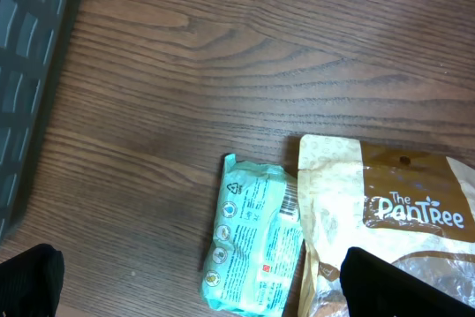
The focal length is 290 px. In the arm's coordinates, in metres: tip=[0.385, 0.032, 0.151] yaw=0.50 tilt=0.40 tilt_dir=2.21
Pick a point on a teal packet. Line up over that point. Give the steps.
Teal packet: pixel (252, 257)
Where the gripper would land: (207, 188)
Offset right in the image: about 0.038 m
Offset up in the image: about -0.050 m
Image right, in the arm's axes = (cos(yaw), sin(yaw)) = (cos(0.50), sin(0.50)) = (0.878, 0.479)
Image up, in the arm's axes = (-sin(yaw), cos(yaw)) = (-0.479, 0.878)
Move = offset right * image right + offset up * image up = 0.038 * (0.878, 0.479) + (-0.050) * (-0.479, 0.878) = (0.057, -0.026) m
Goal = tip + move = (0.385, 0.032) + (0.057, -0.026) = (0.442, 0.006) m
Distance to move = sqrt(0.057^2 + (-0.026)^2) = 0.063 m
Lined up before moving (within 0.02 m)? 0.063 >= 0.02, so no
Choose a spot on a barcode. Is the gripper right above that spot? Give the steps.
Barcode: pixel (288, 208)
Where the gripper would land: (207, 188)
Offset right in the image: about 0.065 m
Offset up in the image: about -0.012 m
Image right, in the arm's axes = (cos(yaw), sin(yaw)) = (cos(0.50), sin(0.50)) = (0.878, 0.479)
Image up, in the arm's axes = (-sin(yaw), cos(yaw)) = (-0.479, 0.878)
Move = offset right * image right + offset up * image up = 0.065 * (0.878, 0.479) + (-0.012) * (-0.479, 0.878) = (0.063, 0.021) m
Goal = tip + move = (0.385, 0.032) + (0.063, 0.021) = (0.448, 0.053) m
Distance to move = sqrt(0.063^2 + 0.021^2) = 0.066 m
Lined up (within 0.02 m)? 0.066 >= 0.02, so no
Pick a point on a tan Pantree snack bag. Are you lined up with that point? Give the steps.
Tan Pantree snack bag: pixel (389, 199)
Where the gripper would land: (207, 188)
Offset right in the image: about 0.125 m
Offset up in the image: about 0.004 m
Image right, in the arm's axes = (cos(yaw), sin(yaw)) = (cos(0.50), sin(0.50)) = (0.878, 0.479)
Image up, in the arm's axes = (-sin(yaw), cos(yaw)) = (-0.479, 0.878)
Move = offset right * image right + offset up * image up = 0.125 * (0.878, 0.479) + 0.004 * (-0.479, 0.878) = (0.108, 0.063) m
Goal = tip + move = (0.385, 0.032) + (0.108, 0.063) = (0.493, 0.095) m
Distance to move = sqrt(0.108^2 + 0.063^2) = 0.125 m
Lined up (within 0.02 m)? 0.125 >= 0.02, so no
